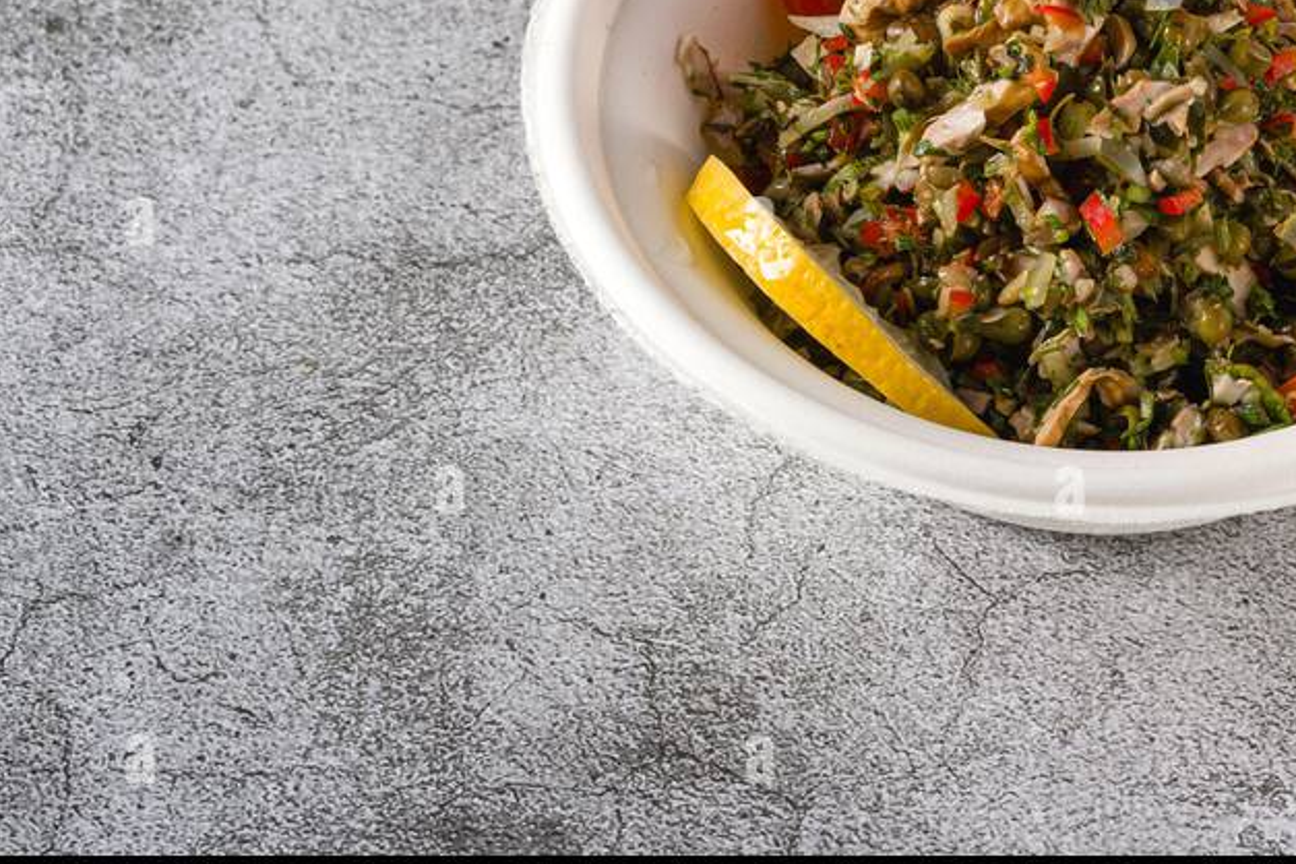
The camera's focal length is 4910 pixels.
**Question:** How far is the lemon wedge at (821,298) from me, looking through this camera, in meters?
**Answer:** Approximately 0.644 m.

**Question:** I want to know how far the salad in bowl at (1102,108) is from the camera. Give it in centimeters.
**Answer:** The depth is 65.4 cm.

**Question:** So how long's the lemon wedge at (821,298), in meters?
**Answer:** Somewhere around 0.051 m.

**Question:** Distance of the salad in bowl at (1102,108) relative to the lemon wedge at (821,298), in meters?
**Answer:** Just about 0.046 m.

